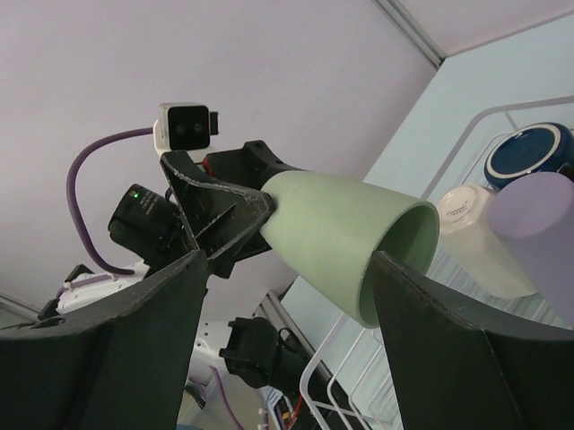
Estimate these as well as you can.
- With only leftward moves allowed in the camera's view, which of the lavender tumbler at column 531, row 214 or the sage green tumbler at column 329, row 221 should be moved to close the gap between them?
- the lavender tumbler
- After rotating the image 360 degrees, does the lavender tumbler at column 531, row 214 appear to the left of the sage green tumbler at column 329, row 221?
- no
